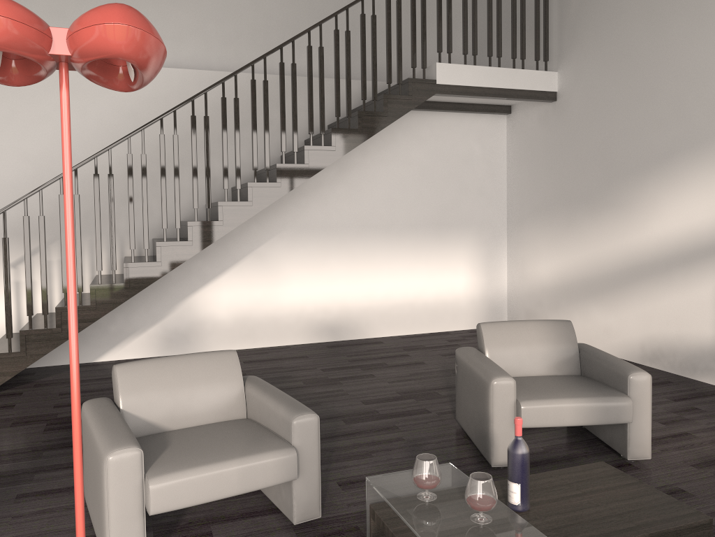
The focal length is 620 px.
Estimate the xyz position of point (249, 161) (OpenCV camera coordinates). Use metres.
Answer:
(-1.17, -0.91, 6.74)

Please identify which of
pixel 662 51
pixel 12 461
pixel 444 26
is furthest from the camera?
pixel 444 26

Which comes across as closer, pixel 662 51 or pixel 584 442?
pixel 584 442

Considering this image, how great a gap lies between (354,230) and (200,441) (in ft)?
14.8

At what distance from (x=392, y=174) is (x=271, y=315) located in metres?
2.16

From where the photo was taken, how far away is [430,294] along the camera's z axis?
24.8ft

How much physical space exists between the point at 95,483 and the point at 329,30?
6.64 m

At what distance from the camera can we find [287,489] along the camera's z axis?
9.45 ft

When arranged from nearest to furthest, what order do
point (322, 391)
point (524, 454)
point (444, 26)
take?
point (524, 454), point (322, 391), point (444, 26)

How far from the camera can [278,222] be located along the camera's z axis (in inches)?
271

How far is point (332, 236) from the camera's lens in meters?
7.10

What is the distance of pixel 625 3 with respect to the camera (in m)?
5.90

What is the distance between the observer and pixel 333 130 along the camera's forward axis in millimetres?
6007

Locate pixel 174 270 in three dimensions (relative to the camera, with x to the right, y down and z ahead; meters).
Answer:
(-1.93, 0.27, 6.51)

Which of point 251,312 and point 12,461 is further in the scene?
point 251,312

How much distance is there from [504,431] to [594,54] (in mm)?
4440

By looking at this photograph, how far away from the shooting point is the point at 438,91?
6391 millimetres

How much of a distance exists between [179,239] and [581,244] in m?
4.12

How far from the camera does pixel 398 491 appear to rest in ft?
8.02

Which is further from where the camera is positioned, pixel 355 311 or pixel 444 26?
pixel 444 26

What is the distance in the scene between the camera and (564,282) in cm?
686

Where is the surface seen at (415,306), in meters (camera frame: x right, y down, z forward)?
(0.70, 0.75, 7.49)

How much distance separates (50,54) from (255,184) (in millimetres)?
4754
